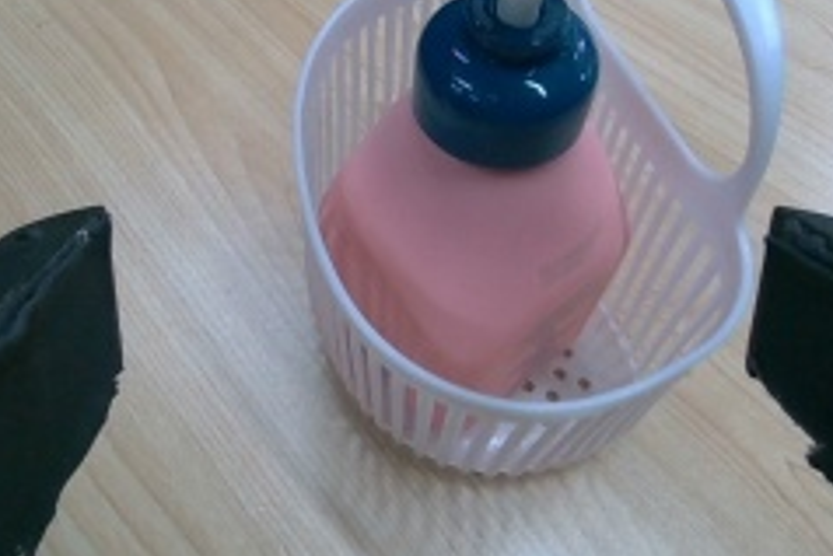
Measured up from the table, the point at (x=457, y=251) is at 9.4 centimeters.
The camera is 24.0 centimeters above the table.
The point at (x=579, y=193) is 10.2 centimeters above the table.
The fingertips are 14.4 centimeters off the table.
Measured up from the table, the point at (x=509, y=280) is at 8.9 centimeters.
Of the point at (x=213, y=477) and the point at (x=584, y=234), the point at (x=584, y=234) is higher.
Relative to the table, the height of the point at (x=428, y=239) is 9.4 centimeters.
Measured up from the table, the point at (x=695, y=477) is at 0.0 centimeters.
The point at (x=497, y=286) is 8.8 centimeters above the table.
